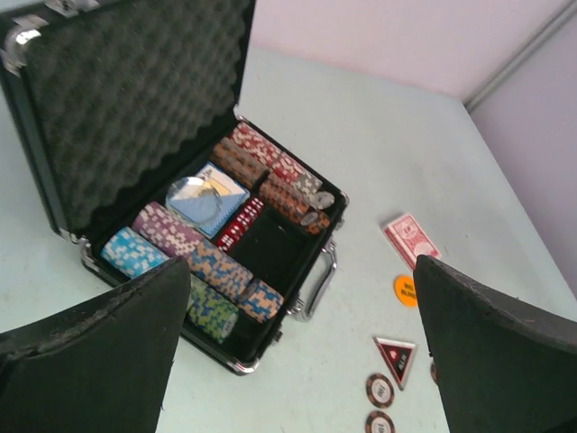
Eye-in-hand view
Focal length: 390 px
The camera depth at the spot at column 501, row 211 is 80.5 centimetres.
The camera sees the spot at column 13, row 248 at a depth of 38.7 centimetres.
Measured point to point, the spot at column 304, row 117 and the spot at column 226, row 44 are 24.9 centimetres apart.
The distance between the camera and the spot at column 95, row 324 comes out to 8.5 centimetres.
